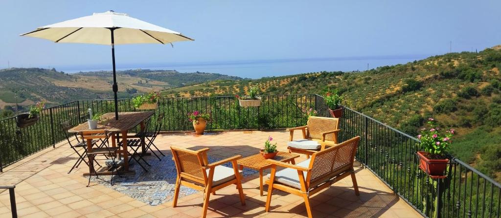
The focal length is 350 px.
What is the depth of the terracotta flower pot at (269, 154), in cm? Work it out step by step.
Endpoints: (259, 152), (277, 154)
True size ~ 21.2 cm
Apparent size = sqrt((277 - 259)**2 + (154 - 152)**2) = 18 px
Distance from the camera = focal length * true size / apparent size = 350 * 21.2 / 18 = 412.2 cm
